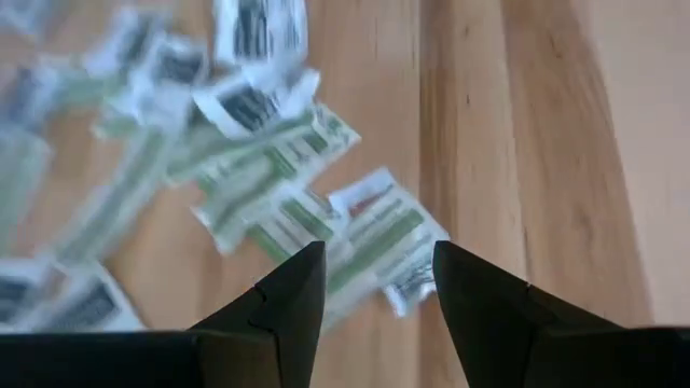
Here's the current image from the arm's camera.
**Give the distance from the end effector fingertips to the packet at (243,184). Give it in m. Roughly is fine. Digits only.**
0.09

